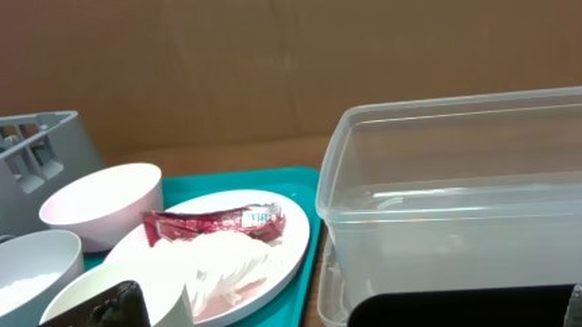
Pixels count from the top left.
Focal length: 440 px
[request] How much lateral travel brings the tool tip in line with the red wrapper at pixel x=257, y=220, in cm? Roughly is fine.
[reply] 10 centimeters to the left
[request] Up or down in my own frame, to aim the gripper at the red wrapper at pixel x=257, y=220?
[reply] down
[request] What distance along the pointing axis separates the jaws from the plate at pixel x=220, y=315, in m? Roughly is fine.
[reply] about 0.17 meters
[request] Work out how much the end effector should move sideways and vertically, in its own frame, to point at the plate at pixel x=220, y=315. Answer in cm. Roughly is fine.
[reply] 10 centimeters to the left, then 18 centimeters down
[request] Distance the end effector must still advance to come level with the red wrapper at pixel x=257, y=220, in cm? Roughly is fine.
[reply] about 29 centimeters
